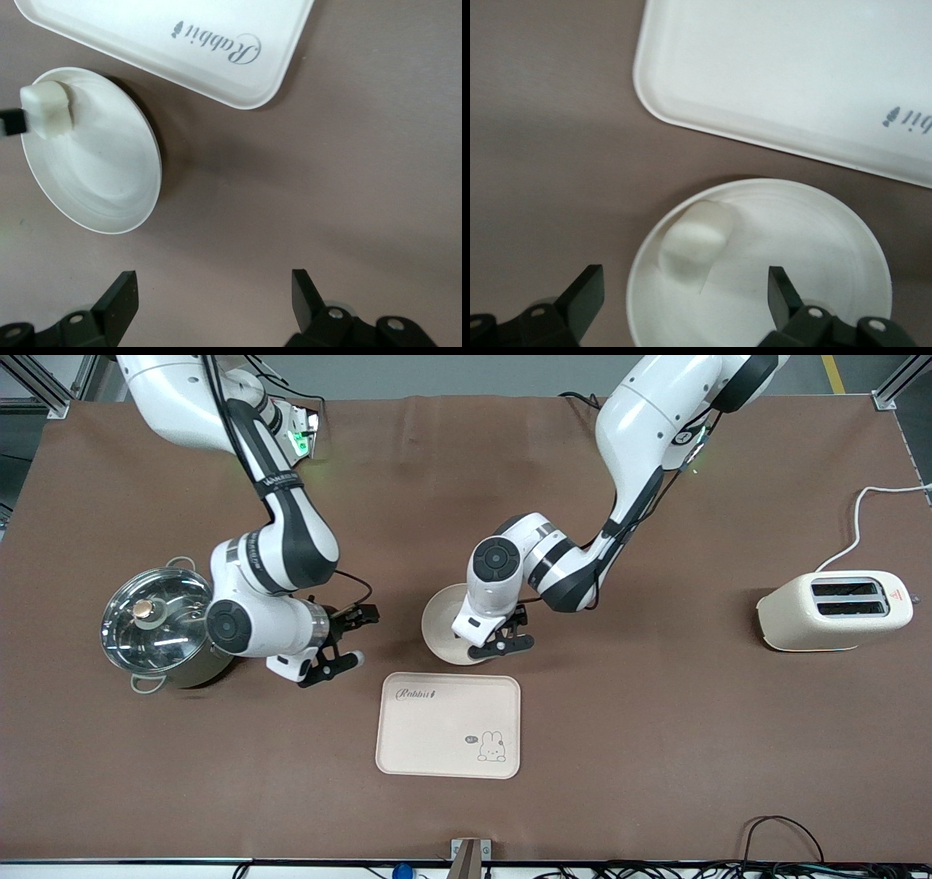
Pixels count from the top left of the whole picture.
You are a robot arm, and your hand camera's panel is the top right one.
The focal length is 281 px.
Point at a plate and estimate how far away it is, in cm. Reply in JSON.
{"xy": [787, 252], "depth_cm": 22.5}
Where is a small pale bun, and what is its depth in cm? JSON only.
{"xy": [694, 242], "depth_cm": 20.1}
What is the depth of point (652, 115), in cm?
21.2
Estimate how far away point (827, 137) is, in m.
0.210
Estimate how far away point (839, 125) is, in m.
0.209
